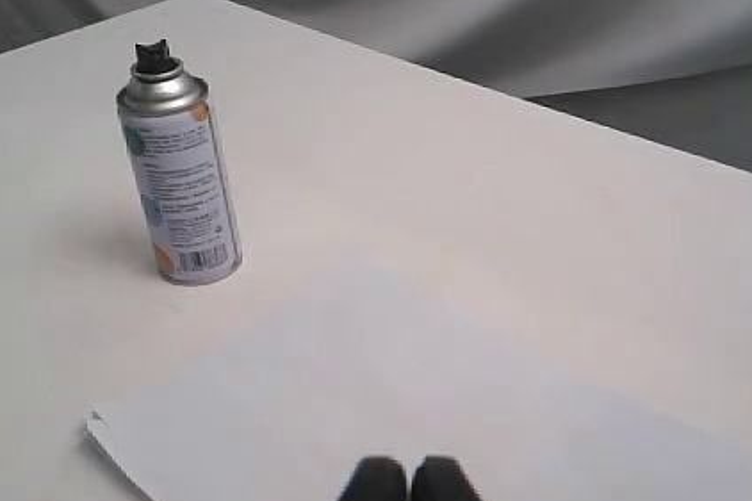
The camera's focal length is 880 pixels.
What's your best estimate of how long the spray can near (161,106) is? 16 cm
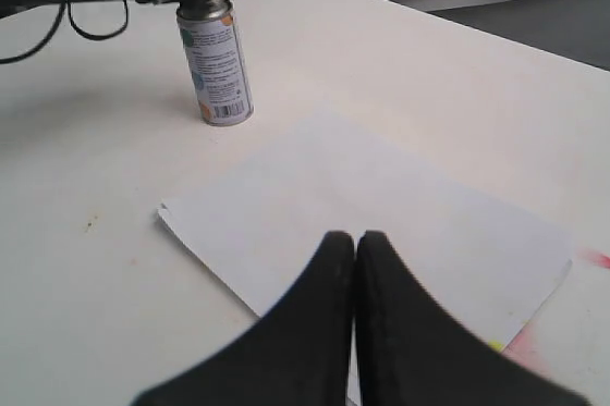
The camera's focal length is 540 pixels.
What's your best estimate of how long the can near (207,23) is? 14 cm
